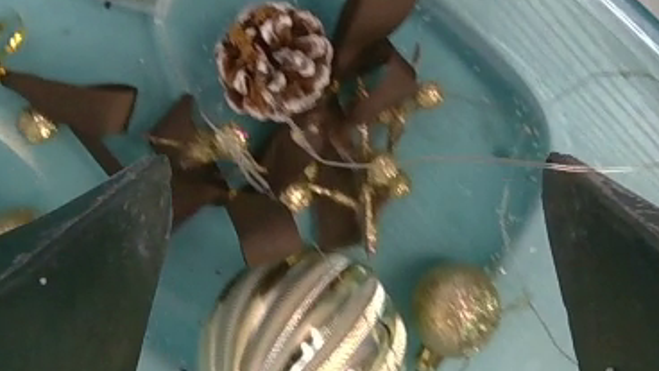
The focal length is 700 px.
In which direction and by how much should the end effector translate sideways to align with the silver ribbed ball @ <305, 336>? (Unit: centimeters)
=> left by 1.8 centimeters
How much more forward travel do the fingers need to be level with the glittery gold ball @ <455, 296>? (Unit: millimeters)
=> 32 millimeters
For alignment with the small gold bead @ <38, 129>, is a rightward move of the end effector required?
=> no
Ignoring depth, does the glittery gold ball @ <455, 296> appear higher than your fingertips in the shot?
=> no
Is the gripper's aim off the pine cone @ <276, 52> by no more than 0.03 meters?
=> no
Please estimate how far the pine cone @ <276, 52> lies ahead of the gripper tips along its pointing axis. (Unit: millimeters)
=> 93 millimeters
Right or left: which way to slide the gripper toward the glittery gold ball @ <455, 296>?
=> right
